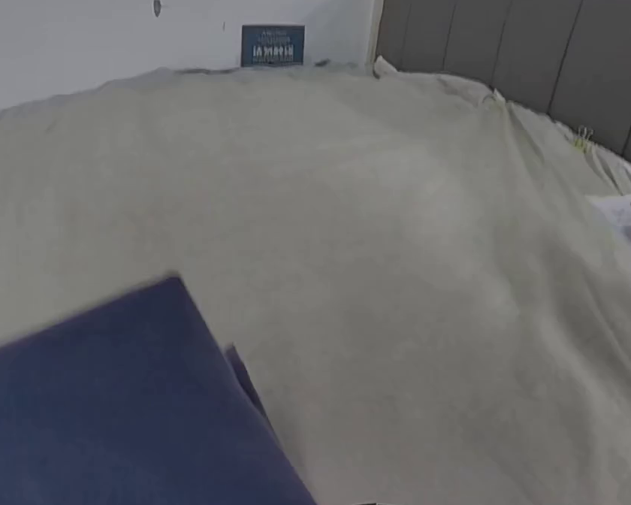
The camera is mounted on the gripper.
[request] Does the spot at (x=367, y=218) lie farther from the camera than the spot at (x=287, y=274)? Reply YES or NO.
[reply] YES
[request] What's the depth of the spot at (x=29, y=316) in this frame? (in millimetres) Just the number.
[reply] 225
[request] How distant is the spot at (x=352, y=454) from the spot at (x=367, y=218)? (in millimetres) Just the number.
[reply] 205
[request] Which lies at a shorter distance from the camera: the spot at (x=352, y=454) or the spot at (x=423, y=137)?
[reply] spot at (x=352, y=454)
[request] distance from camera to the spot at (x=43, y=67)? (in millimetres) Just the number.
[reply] 878
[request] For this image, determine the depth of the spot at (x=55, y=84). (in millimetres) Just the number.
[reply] 912
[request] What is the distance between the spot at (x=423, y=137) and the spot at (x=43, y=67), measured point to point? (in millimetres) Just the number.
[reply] 949
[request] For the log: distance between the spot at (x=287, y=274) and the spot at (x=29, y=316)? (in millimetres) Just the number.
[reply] 166
